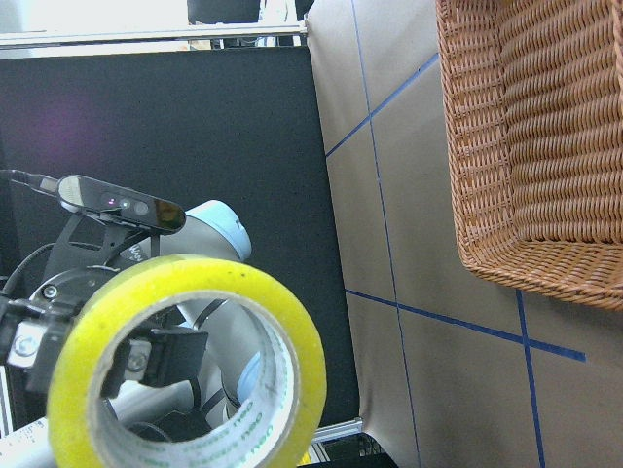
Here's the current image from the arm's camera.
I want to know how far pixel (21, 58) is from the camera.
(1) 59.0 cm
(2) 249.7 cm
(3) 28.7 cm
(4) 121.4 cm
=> 4
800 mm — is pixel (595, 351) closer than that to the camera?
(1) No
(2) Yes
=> 2
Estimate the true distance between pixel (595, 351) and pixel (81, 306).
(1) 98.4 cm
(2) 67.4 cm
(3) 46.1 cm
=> 3
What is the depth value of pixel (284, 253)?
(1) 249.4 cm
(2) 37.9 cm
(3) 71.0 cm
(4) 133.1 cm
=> 4
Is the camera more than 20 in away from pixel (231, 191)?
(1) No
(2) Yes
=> 2
